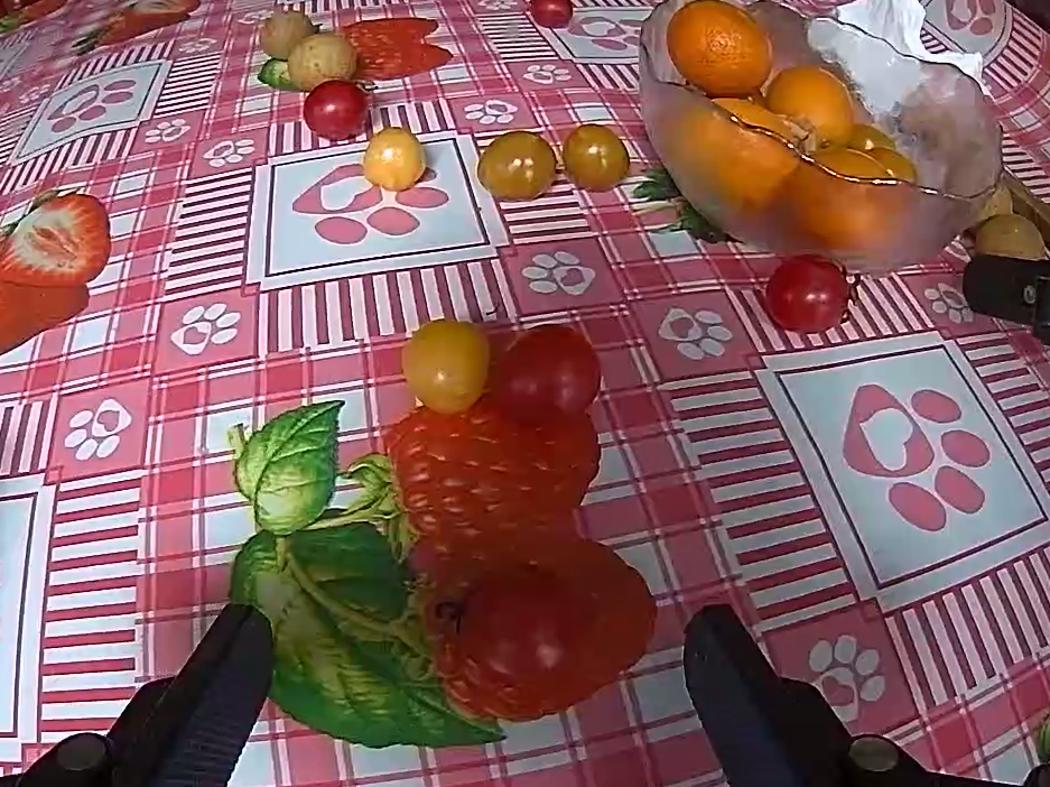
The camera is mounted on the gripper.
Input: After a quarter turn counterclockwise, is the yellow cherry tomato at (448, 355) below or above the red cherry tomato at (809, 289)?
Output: below
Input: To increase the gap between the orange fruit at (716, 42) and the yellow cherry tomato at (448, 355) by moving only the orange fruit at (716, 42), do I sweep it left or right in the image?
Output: right
